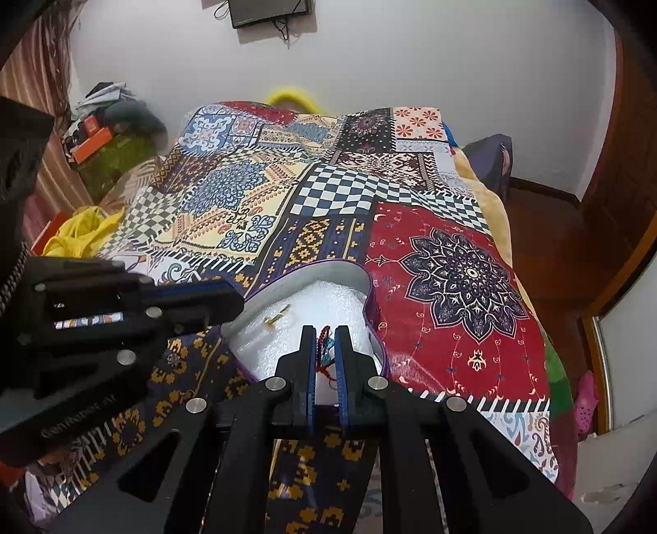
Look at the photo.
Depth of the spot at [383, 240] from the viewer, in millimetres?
217
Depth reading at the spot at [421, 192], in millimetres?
348
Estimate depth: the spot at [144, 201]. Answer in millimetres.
423
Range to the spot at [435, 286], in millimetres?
175
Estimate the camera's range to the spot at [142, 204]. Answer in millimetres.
420
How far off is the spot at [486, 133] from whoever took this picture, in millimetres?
1038
